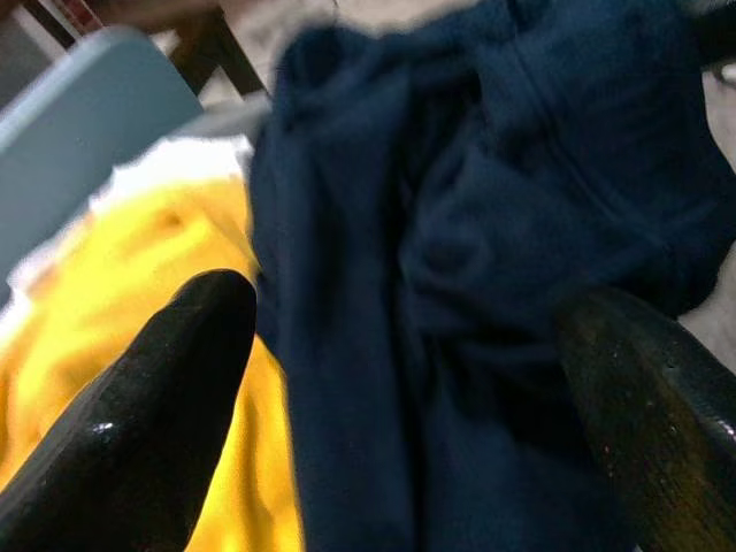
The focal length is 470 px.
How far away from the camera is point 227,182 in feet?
0.723

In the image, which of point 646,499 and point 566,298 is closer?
point 646,499

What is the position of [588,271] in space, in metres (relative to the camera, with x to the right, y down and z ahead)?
(0.055, -0.002, 0.115)

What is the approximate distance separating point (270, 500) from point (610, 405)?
0.117 meters

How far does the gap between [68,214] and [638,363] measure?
0.366 metres

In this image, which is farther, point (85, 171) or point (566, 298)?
point (85, 171)

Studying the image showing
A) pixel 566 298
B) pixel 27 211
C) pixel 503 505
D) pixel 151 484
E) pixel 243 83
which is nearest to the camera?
pixel 151 484

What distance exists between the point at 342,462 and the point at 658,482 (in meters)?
0.082

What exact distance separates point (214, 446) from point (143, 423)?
21mm

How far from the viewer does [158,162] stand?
299 millimetres

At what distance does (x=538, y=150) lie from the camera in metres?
0.135

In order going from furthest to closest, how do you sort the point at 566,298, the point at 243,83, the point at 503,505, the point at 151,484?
the point at 243,83 > the point at 503,505 > the point at 566,298 > the point at 151,484

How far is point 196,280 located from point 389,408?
2.74 inches

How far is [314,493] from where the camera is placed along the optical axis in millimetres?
126

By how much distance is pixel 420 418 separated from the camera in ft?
0.452

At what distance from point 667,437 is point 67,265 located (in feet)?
0.753

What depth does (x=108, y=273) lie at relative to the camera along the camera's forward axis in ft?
0.650

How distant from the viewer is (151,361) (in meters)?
0.067

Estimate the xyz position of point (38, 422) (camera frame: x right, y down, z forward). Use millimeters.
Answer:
(-130, 57, 183)

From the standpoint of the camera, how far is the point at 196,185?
21.6cm

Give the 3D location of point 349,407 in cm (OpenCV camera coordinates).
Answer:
(-0.5, 3.7, 13.5)

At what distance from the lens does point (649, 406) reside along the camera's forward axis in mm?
70
